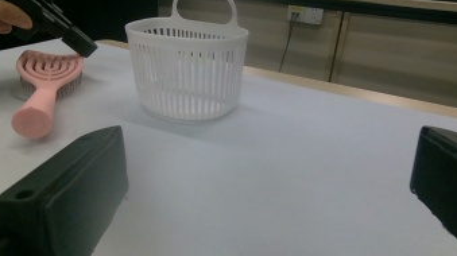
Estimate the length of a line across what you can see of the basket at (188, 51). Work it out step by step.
Actual size ≈ 12.7 cm
Edges: (133, 63), (245, 42)
Size in pixels = √((245 - 133)² + (63 - 42)²) = 114 px
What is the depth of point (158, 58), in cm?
29.9
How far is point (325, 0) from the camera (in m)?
1.348
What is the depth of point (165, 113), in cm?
32.9
